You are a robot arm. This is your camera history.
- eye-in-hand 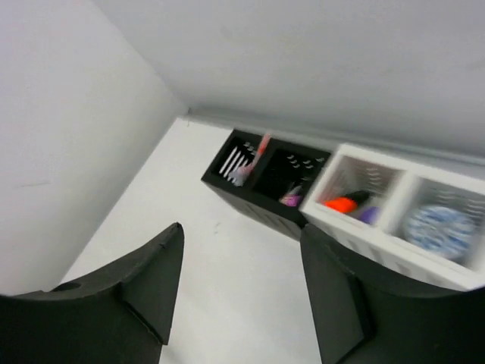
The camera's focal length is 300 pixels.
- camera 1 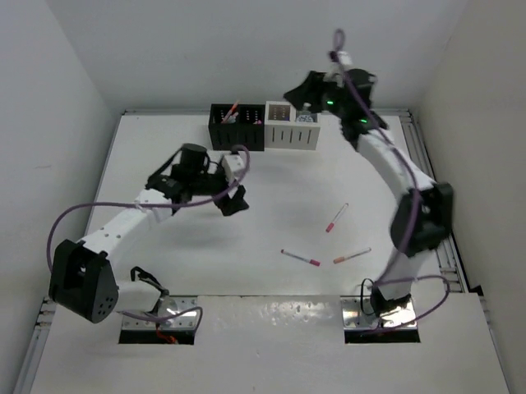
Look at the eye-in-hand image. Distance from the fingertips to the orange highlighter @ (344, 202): 10.1in.
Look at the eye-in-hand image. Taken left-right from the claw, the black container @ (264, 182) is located 1.2in to the right.
